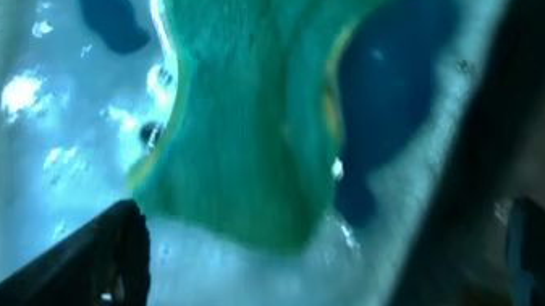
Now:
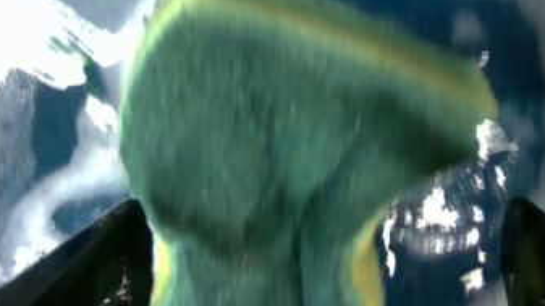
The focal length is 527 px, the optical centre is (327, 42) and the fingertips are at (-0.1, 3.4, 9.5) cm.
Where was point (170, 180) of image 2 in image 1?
out of view
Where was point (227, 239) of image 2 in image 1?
[237, 47]
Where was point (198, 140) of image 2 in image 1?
out of view
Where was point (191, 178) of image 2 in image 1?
out of view
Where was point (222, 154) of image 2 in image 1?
out of view
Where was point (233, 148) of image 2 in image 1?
out of view
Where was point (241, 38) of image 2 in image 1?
out of view
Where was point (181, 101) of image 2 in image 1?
out of view
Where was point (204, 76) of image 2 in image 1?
out of view
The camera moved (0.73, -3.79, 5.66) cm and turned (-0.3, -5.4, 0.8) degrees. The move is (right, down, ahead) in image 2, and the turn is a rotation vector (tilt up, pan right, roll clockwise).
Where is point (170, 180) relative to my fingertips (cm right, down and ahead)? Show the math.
Match in image 1: out of view, so can't triangulate
Estimated depth ≈ 9.8 cm
Right of the camera = (x − centre x) × depth ÷ focal length = (170 − 327) × 9.8 ÷ 527 = -2.9 cm
Down from the camera = (y − centre y) × depth ÷ focal length = (180 − 42) × 9.8 ÷ 527 = 2.6 cm
From the fingertips = (right, down, depth) − fingertips = (-2.9, 2.6, 9.8) − (-0.1, 3.4, 9.5) = (-2.8, -0.8, 0.3) cm
If I closed now, would that point be between the fingertips? maybe
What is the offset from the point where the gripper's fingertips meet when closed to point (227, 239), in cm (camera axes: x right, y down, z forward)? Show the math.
Match in image 1: (237, 47)
Lens distortion: small
Without the rotation = (237, 47) rotated by (0.3, 5.4, -0.8) degrees = (288, 45)
Shift in y = 45 − 239 = -194 px
Pixels from centre = 45 − 42 = 3 px
Depth = (focal length × move down − pixels from centre × move ahead) ÷ shift = (527 × (-3.79) − 3 × 5.66) ÷ (-194) = (-1997.33 − 16.98) ÷ (-194) = -2014.31 ÷ (-194) = 10.4 cm
Right of the camera = (x − centre x) × depth ÷ focal length = (227 − 327) × 10.4 ÷ 527 = -2.0 cm
Down from the camera = (y − centre y) × depth ÷ focal length = (239 − 42) × 10.4 ÷ 527 = 3.9 cm
From the fingertips = (right, down, depth) − fingertips = (-2.0, 3.9, 10.4) − (-0.1, 3.4, 9.5) = (-1.9, 0.5, 0.9) cm
If I closed now, would that point be between the fingertips? maybe
